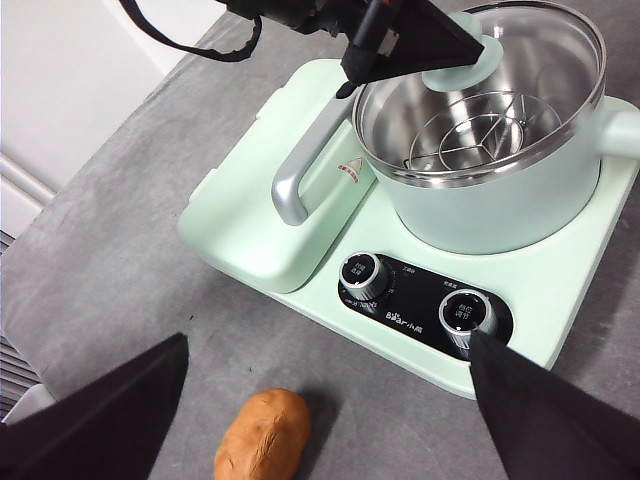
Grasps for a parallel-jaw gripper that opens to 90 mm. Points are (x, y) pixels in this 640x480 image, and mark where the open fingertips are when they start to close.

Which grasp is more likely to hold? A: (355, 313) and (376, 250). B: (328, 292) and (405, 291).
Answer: B

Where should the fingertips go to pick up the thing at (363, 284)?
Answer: [[341, 251], [394, 315]]

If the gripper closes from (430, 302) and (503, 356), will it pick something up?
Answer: Yes

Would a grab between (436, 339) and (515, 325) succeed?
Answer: Yes

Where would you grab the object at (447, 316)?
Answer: [[421, 342], [525, 298]]

